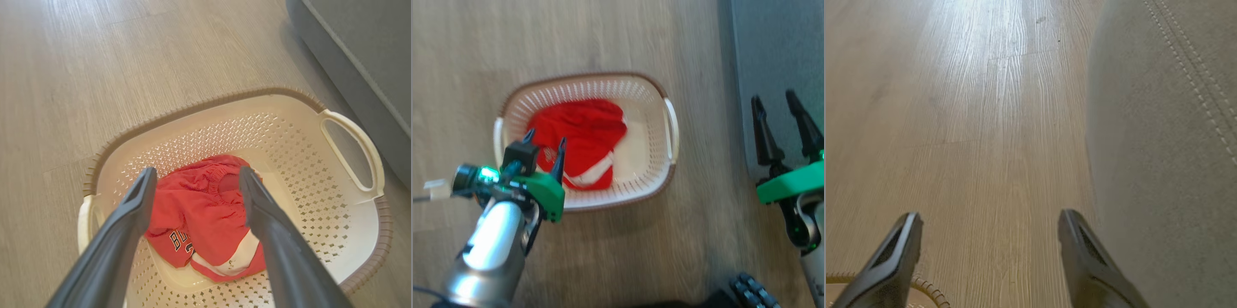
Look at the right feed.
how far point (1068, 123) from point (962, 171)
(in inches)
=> 8.9 in
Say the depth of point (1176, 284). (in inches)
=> 8.2 in
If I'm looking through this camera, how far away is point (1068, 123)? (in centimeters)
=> 68.4 cm
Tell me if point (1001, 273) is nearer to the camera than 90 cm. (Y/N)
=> Y
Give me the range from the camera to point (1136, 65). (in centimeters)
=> 28.5 cm
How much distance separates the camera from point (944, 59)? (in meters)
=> 0.900 m
